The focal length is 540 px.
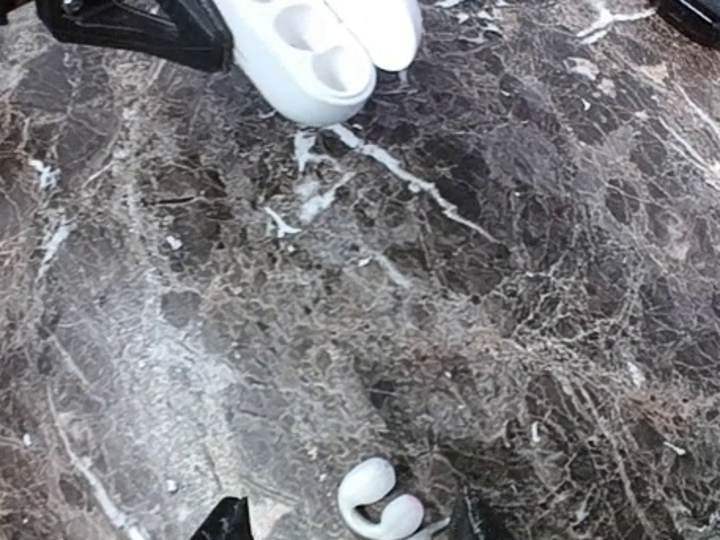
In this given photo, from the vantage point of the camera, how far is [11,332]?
0.207m

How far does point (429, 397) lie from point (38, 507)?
15.8 centimetres

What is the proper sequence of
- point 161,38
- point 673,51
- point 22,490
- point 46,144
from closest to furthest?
1. point 161,38
2. point 22,490
3. point 673,51
4. point 46,144

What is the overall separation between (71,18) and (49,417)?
152 millimetres

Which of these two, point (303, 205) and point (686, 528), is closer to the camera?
point (686, 528)

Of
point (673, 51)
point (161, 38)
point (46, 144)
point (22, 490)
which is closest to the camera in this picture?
point (161, 38)

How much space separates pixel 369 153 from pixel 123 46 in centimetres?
10.4

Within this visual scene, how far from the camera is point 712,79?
0.206 m

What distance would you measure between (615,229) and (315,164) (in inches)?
4.74

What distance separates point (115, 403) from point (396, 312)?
0.111 metres

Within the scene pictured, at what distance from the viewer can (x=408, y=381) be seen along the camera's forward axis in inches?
6.96

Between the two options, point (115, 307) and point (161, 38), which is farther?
point (115, 307)

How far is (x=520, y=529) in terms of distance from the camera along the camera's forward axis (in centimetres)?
15.2

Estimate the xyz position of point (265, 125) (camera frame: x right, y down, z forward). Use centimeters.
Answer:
(-4.1, -6.3, 22.9)

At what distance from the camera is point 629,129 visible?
202 mm

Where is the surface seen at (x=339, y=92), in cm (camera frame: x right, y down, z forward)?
(-0.5, -4.4, 12.9)

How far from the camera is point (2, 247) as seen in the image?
0.226 meters

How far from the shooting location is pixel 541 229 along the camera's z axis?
191mm

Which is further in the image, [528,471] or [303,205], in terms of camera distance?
[303,205]

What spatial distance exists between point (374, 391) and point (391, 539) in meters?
0.049

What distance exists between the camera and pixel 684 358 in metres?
0.164

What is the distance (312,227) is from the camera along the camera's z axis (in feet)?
0.672

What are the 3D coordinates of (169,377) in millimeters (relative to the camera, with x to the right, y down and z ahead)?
(-70, 40, 189)
